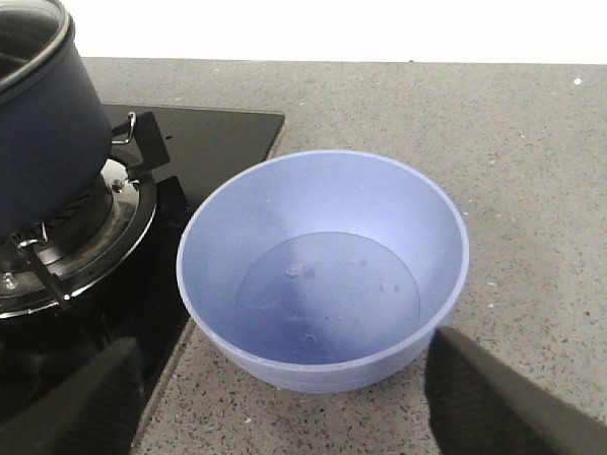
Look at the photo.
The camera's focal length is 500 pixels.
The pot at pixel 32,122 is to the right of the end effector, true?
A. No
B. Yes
A. No
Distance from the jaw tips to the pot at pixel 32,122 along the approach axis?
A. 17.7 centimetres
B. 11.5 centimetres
A. 17.7 centimetres
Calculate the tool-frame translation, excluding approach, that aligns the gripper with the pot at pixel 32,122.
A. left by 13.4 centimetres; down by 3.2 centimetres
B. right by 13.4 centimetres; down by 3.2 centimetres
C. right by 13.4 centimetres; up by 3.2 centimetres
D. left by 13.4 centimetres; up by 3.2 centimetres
D. left by 13.4 centimetres; up by 3.2 centimetres
